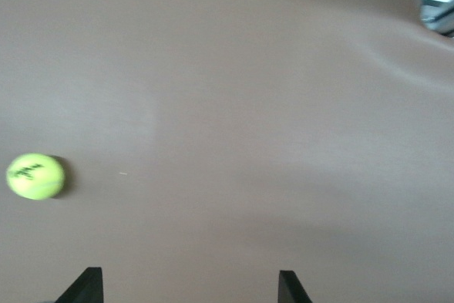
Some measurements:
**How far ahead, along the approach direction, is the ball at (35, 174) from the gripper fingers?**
10.2 in

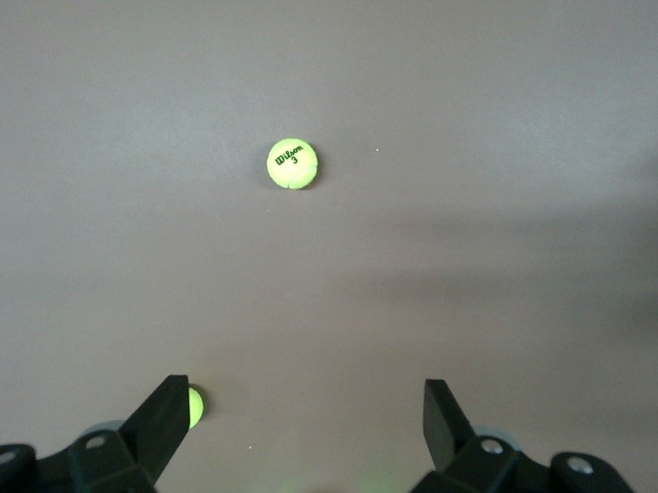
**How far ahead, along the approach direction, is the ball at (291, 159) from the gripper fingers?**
14.7 in

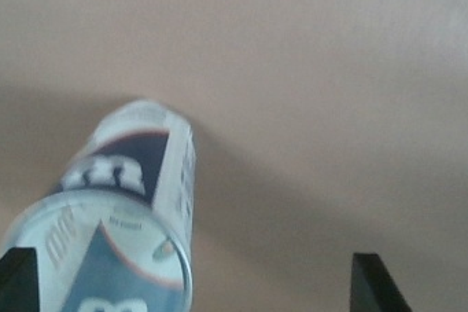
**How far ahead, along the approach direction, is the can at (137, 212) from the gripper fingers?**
2.5 in

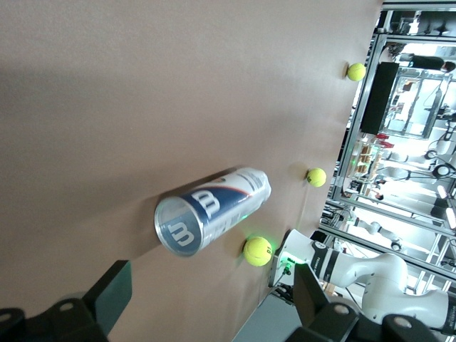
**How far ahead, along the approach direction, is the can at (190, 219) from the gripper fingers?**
6.4 in

